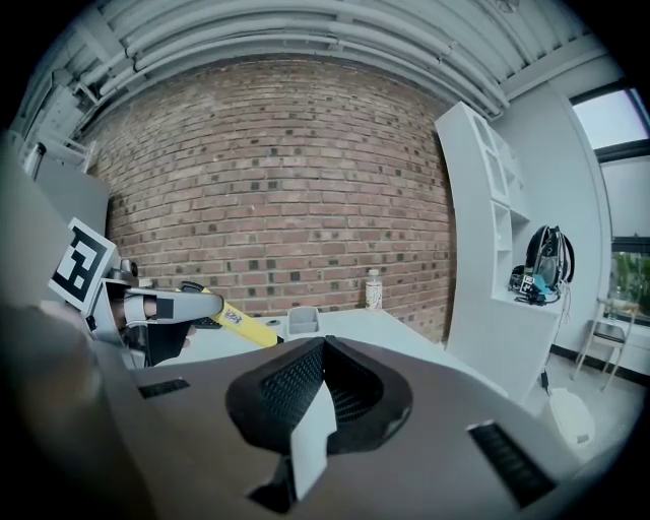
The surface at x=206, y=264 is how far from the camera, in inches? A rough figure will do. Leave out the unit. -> 23
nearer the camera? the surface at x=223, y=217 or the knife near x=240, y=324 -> knife near x=240, y=324
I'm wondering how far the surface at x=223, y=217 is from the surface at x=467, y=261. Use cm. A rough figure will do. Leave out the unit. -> 125
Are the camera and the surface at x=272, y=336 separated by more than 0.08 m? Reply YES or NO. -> YES
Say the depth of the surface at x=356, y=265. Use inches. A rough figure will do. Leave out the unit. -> 28
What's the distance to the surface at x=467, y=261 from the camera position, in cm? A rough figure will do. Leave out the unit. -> 68
